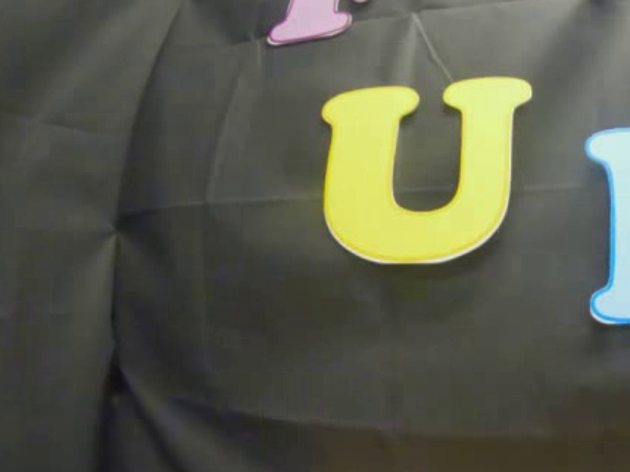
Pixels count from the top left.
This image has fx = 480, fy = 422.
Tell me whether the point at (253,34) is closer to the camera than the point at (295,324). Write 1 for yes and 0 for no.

0

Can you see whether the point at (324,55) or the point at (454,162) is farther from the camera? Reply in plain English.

When the point at (324,55) and the point at (454,162) are compared by camera distance, the farther is the point at (324,55).

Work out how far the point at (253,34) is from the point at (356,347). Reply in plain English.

The Euclidean distance from the point at (253,34) to the point at (356,347) measures 76.1 cm.

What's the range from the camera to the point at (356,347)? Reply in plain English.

The point at (356,347) appears at a camera distance of 72.9 cm.

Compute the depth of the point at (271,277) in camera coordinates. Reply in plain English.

Seen from the camera, the point at (271,277) lies at a depth of 81.7 cm.

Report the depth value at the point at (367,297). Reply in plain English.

Along the camera's viewing axis, the point at (367,297) is 73.0 cm out.

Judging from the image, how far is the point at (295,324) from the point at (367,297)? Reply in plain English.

The real-world distance between the point at (295,324) and the point at (367,297) is approximately 14.2 cm.

